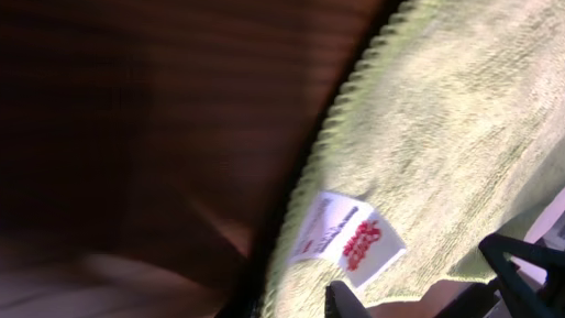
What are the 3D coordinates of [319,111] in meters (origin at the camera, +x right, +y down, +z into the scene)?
(0.008, -0.010, 0.079)

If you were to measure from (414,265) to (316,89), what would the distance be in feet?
0.459

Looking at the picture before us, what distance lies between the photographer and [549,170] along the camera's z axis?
264mm

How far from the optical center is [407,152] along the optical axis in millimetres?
115

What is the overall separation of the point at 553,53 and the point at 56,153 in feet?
0.604

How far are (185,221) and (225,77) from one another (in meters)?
0.030

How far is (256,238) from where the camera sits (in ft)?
0.293

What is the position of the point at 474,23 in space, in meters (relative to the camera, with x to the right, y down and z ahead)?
(0.054, -0.038, 0.101)

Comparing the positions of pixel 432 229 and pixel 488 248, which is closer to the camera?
pixel 432 229

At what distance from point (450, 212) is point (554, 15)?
0.301 ft

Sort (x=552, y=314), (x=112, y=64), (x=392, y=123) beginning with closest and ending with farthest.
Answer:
(x=112, y=64) < (x=392, y=123) < (x=552, y=314)

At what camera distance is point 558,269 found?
0.784 feet

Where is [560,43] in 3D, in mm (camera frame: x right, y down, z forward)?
(117, -49, 149)

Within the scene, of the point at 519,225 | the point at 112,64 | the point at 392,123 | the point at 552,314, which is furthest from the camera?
the point at 519,225

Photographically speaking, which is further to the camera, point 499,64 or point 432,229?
point 432,229

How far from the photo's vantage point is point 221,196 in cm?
7.4

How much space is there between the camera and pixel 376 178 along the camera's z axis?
111 mm

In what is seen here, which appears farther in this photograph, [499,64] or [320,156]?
[499,64]

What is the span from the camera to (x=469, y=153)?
0.496 ft

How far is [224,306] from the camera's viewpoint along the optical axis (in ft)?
0.313

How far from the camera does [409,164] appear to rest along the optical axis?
120mm

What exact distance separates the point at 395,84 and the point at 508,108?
0.091 meters

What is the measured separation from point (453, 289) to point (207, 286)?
32.1 cm
